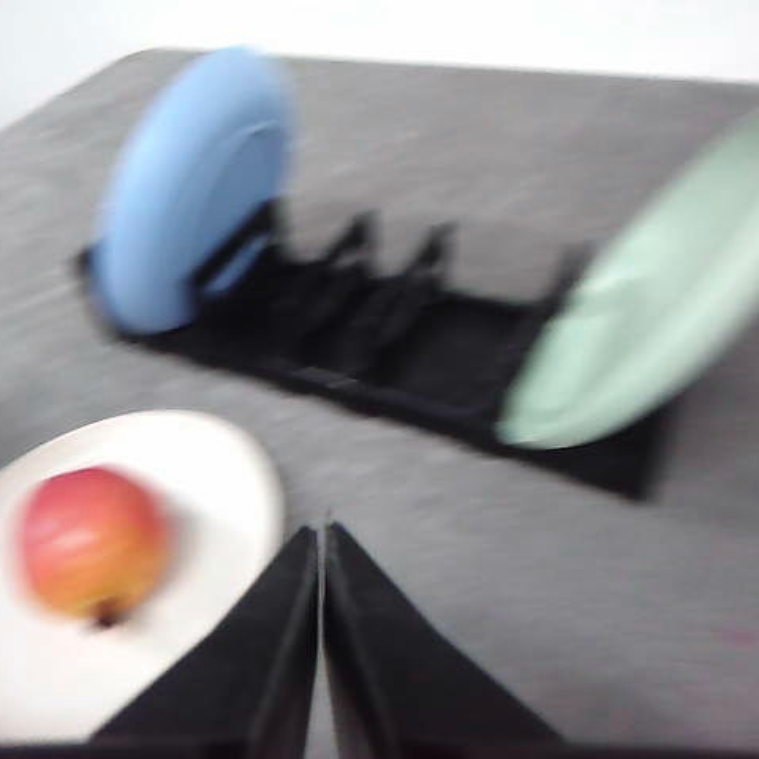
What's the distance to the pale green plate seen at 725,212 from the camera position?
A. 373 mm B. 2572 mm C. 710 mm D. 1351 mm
A.

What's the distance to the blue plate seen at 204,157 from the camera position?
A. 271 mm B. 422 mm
B.

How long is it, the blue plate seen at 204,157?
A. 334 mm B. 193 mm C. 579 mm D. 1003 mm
B.

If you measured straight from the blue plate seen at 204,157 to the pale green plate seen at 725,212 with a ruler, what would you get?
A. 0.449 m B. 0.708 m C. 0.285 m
C.

